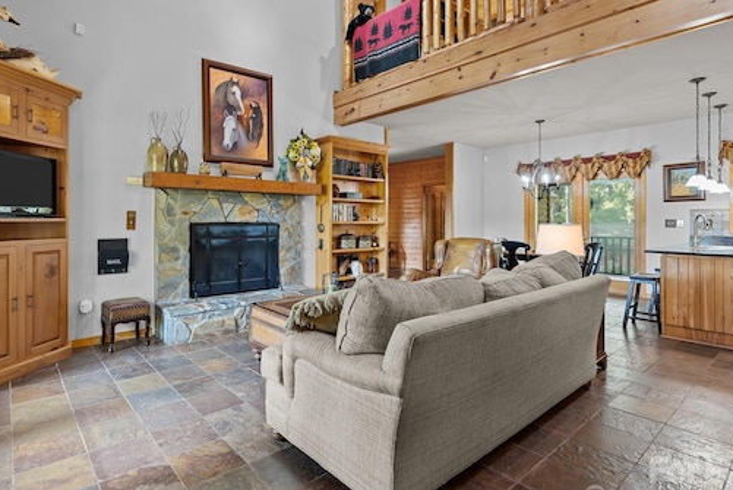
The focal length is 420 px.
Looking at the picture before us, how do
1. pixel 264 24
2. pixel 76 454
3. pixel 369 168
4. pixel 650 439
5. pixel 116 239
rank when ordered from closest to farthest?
1. pixel 76 454
2. pixel 650 439
3. pixel 116 239
4. pixel 264 24
5. pixel 369 168

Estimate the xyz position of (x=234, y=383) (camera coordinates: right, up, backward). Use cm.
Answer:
(-95, -99, -294)

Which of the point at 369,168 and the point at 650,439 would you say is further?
the point at 369,168

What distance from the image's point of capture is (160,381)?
2964 mm

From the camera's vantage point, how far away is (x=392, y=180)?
9.12 meters

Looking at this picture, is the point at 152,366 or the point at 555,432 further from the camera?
the point at 152,366

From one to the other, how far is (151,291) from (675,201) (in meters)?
7.00

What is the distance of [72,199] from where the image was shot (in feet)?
11.7

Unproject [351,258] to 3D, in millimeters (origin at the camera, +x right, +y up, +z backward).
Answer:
(-235, -179, -6001)

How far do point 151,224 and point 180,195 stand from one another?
0.43 meters

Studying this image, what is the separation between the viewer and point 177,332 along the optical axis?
3.85 meters

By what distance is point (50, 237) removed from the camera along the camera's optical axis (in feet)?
10.9

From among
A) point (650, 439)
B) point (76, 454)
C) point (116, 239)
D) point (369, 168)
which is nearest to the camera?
point (76, 454)

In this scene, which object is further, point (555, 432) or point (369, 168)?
point (369, 168)

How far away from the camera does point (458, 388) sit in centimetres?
177

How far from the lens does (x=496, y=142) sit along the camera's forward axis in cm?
764

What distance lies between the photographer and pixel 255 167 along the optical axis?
4879 millimetres

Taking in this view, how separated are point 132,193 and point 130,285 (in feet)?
3.02

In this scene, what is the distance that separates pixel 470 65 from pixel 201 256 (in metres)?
3.45

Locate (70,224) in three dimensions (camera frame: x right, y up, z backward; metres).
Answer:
(-2.70, 0.19, -3.58)

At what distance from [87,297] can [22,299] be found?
31.5 inches

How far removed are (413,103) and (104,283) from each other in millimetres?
3776

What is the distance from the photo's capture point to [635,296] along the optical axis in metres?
4.83
